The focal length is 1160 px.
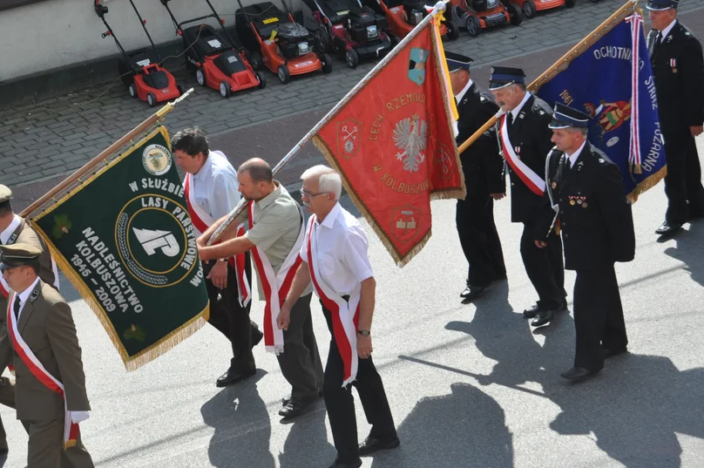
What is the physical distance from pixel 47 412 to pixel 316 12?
1001cm

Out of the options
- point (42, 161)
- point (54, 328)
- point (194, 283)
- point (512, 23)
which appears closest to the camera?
point (54, 328)

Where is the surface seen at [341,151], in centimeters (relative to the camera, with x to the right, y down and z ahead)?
(-6, -51, 719)

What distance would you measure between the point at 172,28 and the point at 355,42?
2.45 m

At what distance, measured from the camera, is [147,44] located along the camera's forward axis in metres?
15.1

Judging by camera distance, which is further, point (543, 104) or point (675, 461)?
point (543, 104)

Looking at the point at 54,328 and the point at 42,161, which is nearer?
the point at 54,328

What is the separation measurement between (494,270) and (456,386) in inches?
61.9

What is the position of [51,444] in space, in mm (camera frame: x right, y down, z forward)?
(-1602, 1121, 6153)

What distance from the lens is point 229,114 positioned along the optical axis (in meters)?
13.5

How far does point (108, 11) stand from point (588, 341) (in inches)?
364

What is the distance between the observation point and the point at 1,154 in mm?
12981

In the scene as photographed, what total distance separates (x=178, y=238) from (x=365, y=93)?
1474 millimetres

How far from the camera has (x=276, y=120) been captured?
13195mm

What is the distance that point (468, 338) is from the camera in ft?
27.3

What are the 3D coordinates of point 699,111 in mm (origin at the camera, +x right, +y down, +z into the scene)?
(2806, -993, 9417)

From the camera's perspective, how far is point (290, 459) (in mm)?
7038

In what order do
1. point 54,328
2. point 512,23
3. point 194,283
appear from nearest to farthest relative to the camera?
1. point 54,328
2. point 194,283
3. point 512,23

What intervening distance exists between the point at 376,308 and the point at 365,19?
6.74 metres

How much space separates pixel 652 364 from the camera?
7.68 metres

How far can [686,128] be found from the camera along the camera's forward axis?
9549 mm

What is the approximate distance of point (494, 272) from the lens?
903cm

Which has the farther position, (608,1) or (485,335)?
(608,1)
